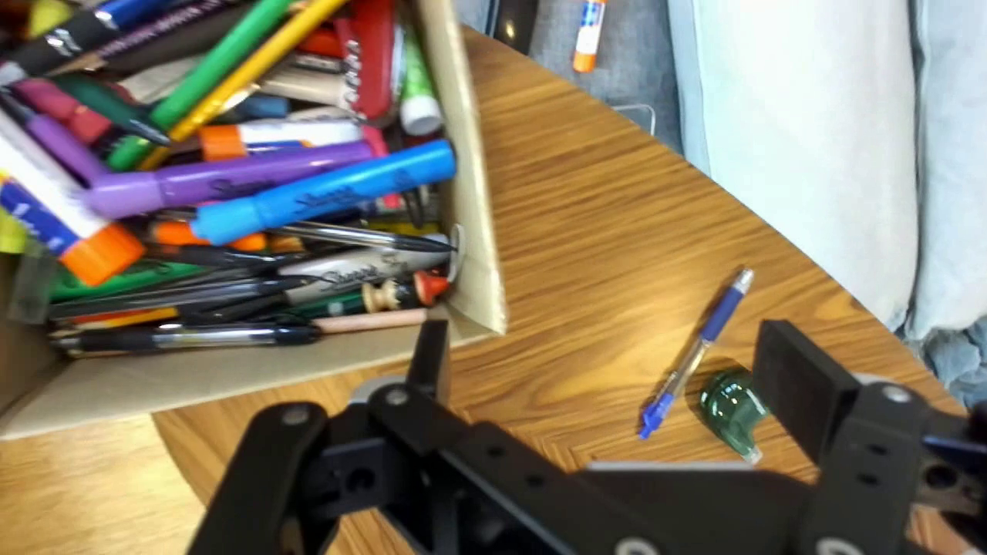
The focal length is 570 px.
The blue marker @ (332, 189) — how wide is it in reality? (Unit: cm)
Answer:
The real-world width of the blue marker @ (332, 189) is close to 1.8 cm.
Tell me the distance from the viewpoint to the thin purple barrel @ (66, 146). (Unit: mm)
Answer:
Seen from the camera, the thin purple barrel @ (66, 146) lies at a depth of 240 mm.
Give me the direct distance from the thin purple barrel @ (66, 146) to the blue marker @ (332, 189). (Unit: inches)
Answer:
Straight-line distance, the thin purple barrel @ (66, 146) to the blue marker @ (332, 189): 4.3 in.
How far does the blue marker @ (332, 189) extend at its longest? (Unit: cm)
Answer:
The estimate for the length of the blue marker @ (332, 189) is 12.2 cm.
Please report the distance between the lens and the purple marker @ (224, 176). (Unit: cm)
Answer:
Along the camera's viewing axis, the purple marker @ (224, 176) is 25.0 cm out.
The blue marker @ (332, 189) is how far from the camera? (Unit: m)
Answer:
In camera coordinates, the blue marker @ (332, 189) has a depth of 0.258 m.
